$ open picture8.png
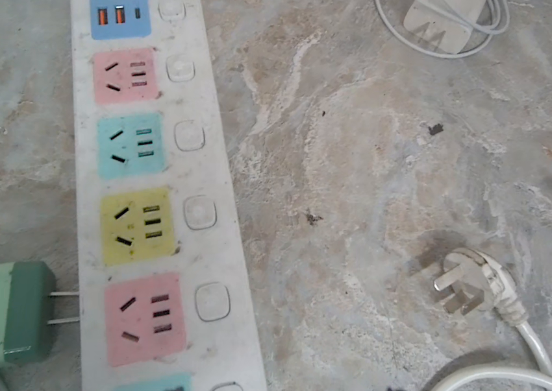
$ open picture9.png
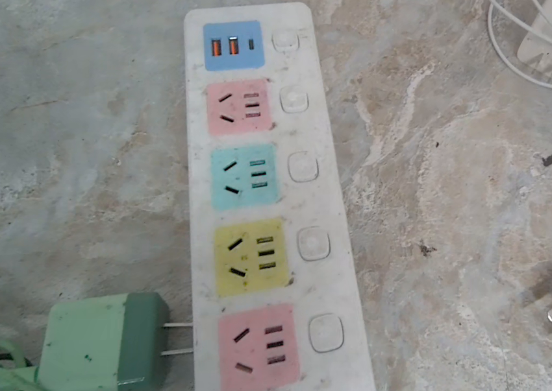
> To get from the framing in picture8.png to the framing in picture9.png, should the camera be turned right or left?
Left.
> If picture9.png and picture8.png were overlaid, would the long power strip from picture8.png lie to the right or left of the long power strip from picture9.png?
Left.
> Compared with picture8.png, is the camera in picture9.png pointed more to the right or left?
Left.
